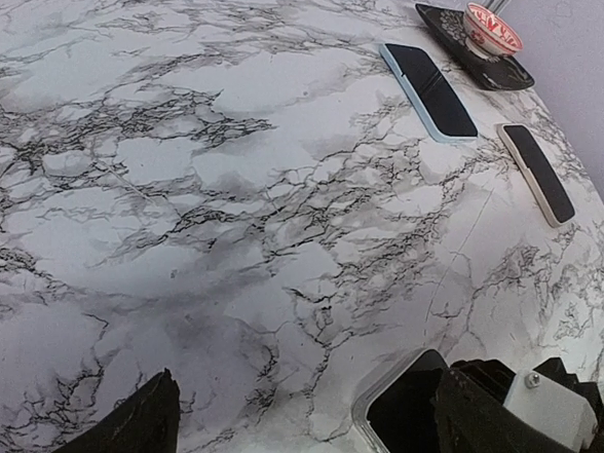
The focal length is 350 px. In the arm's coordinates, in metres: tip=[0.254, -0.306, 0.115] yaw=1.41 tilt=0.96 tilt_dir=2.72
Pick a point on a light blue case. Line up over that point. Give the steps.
Light blue case: pixel (428, 90)
Spot straight below the gripper: (247, 388)
Offset right in the image ≈ 0.184 m
Offset up in the image ≈ 0.292 m
Image right, in the arm's axes = (cos(yaw), sin(yaw)) = (cos(1.41), sin(1.41)) = (0.160, 0.987)
Image up, in the arm's axes = (-sin(yaw), cos(yaw)) = (-0.987, 0.160)
Move = offset right × image right + offset up × image up = 0.184 × (0.160, 0.987) + 0.292 × (-0.987, 0.160) = (-0.259, 0.228) m
New position = tip + move = (0.254, -0.306) + (-0.259, 0.228) = (-0.005, -0.078) m
Distance to move = √((-0.259)² + 0.228²) = 0.345 m
Lined up already (within 0.02 m)? 0.345 ≥ 0.02, so no
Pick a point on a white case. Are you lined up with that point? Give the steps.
White case: pixel (537, 172)
Spot straight below the gripper: (247, 388)
Offset right in the image ≈ 0.344 m
Offset up in the image ≈ 0.219 m
Image right, in the arm's axes = (cos(yaw), sin(yaw)) = (cos(1.41), sin(1.41)) = (0.160, 0.987)
Image up, in the arm's axes = (-sin(yaw), cos(yaw)) = (-0.987, 0.160)
Move = offset right × image right + offset up × image up = 0.344 × (0.160, 0.987) + 0.219 × (-0.987, 0.160) = (-0.161, 0.375) m
New position = tip + move = (0.254, -0.306) + (-0.161, 0.375) = (0.093, 0.069) m
Distance to move = √((-0.161)² + 0.375²) = 0.408 m
Lined up (within 0.02 m)? 0.408 ≥ 0.02, so no
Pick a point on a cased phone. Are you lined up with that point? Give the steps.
Cased phone: pixel (407, 412)
Spot straight below the gripper: (247, 388)
Offset right in the image ≈ 0.094 m
Offset up in the image ≈ -0.019 m
Image right, in the arm's axes = (cos(yaw), sin(yaw)) = (cos(1.41), sin(1.41)) = (0.160, 0.987)
Image up, in the arm's axes = (-sin(yaw), cos(yaw)) = (-0.987, 0.160)
Move = offset right × image right + offset up × image up = 0.094 × (0.160, 0.987) + (-0.019) × (-0.987, 0.160) = (0.034, 0.090) m
New position = tip + move = (0.254, -0.306) + (0.034, 0.090) = (0.288, -0.216) m
Distance to move = √(0.034² + 0.090²) = 0.096 m
Lined up (within 0.02 m)? 0.096 ≥ 0.02, so no
